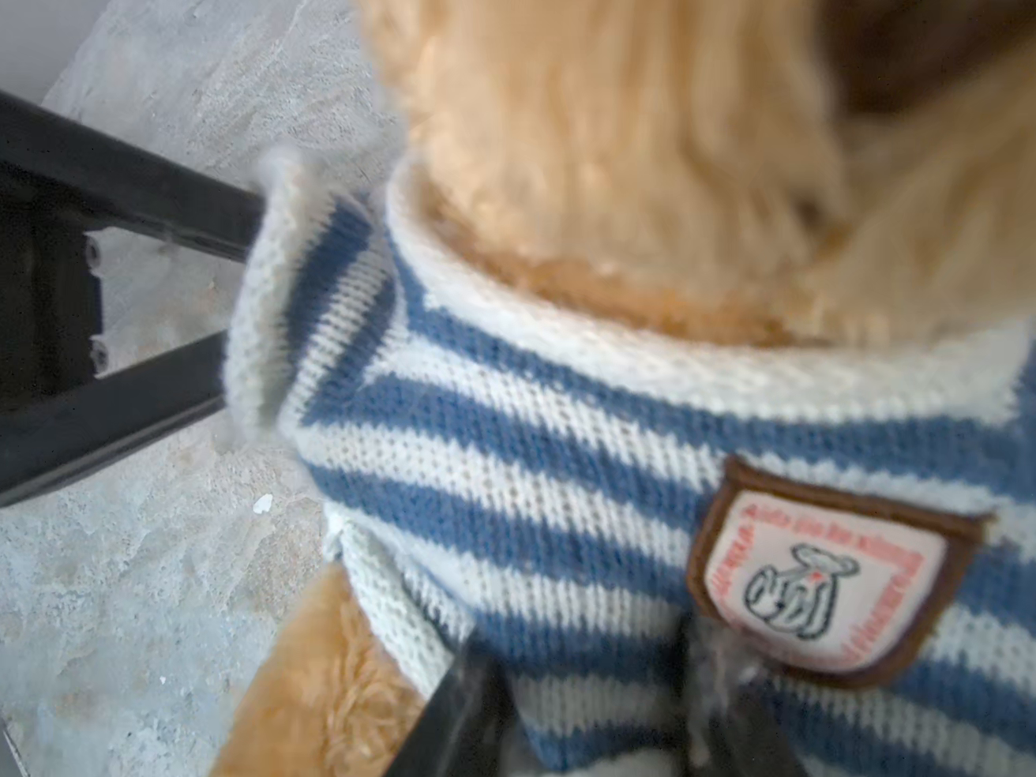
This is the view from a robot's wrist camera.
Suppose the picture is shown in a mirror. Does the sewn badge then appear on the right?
No.
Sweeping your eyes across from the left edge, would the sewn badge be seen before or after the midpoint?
After.
